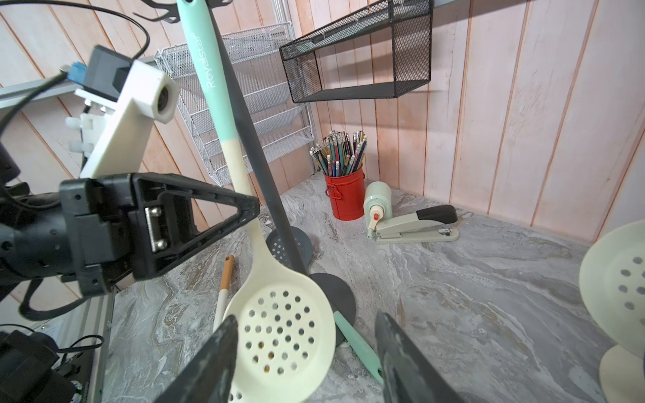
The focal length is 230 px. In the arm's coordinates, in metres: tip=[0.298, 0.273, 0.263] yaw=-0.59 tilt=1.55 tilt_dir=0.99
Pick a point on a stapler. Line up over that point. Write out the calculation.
Stapler: pixel (415, 225)
Going straight down, the gripper lands: below the picture
Offset right in the picture ≈ 0.157 m
Offset up in the picture ≈ 0.305 m
Picture right, in the arm's axes = (cos(yaw), sin(yaw)) = (cos(-0.59), sin(-0.59)) = (0.831, -0.556)
Picture up, in the arm's axes = (-sin(yaw), cos(yaw)) = (0.556, 0.831)
Move = offset right · picture right + offset up · picture up = 0.157 · (0.831, -0.556) + 0.305 · (0.556, 0.831) = (0.300, 0.166) m
New position = tip + move = (0.298, 0.273) + (0.300, 0.166) = (0.598, 0.439) m
Distance to move = √(0.300² + 0.166²) = 0.343 m
Lined up before the move (within 0.02 m)? 0.343 ≥ 0.02, so no
